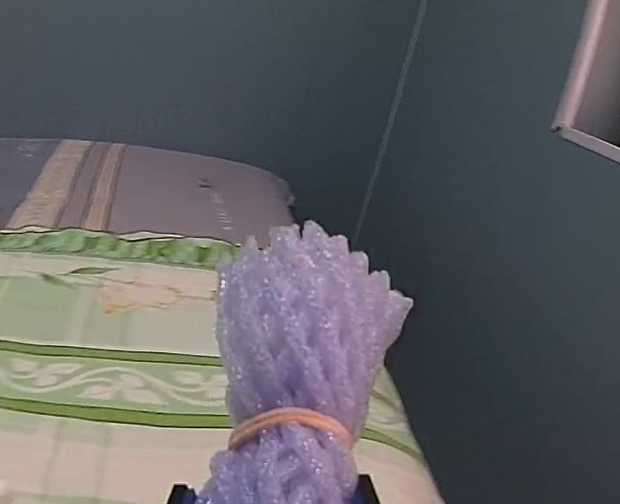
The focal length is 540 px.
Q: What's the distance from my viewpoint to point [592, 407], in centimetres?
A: 70.5 centimetres
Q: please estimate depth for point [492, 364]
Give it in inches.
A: 38.5 inches
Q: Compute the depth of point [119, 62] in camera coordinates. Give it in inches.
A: 57.2 inches
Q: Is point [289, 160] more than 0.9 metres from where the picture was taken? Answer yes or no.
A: yes
